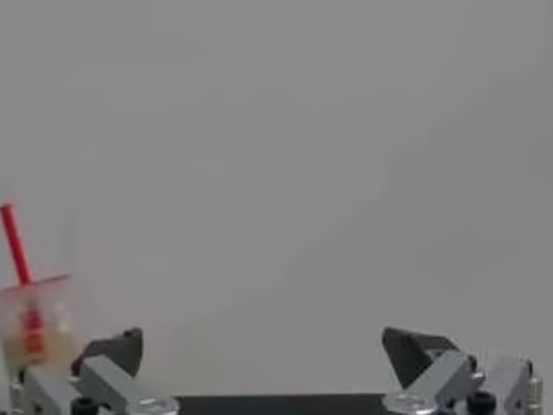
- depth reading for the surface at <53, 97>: 0.72 m
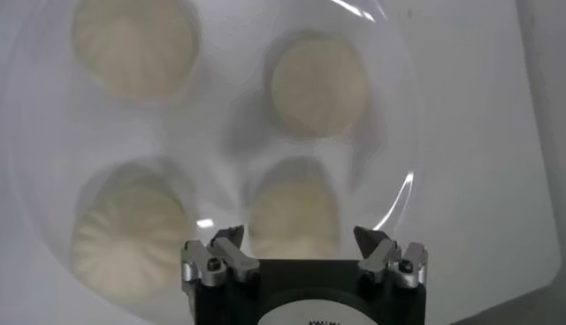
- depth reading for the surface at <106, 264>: 0.23 m
